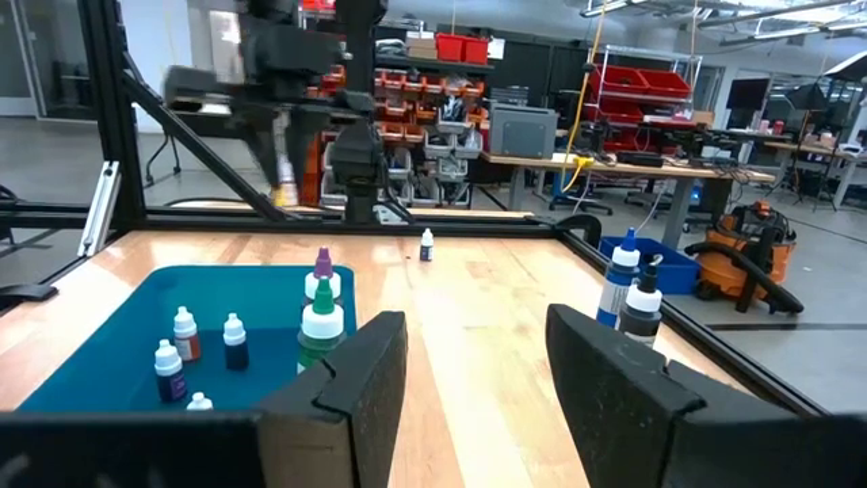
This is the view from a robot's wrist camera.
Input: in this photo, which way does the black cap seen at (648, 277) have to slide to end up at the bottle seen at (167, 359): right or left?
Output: Left
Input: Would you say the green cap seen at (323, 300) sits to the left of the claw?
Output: Yep
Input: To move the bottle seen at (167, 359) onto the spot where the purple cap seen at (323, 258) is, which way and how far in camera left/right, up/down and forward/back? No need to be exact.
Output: 11 cm to the right, then 8 cm up, then 2 cm forward
